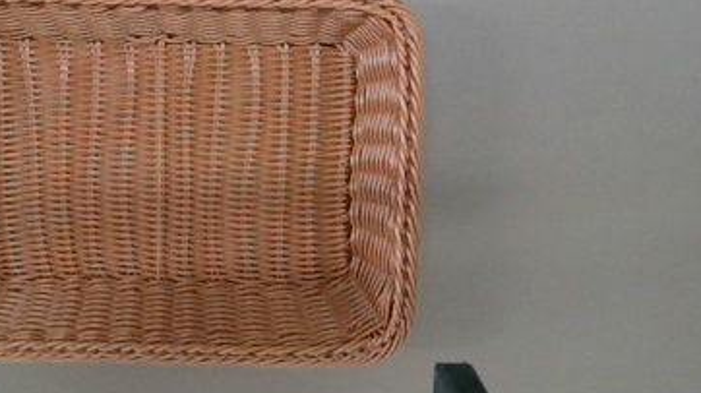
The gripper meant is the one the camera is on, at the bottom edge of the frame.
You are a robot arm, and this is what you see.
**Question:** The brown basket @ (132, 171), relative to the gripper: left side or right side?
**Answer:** left

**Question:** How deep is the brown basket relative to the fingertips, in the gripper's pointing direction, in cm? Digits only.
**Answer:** 36.2

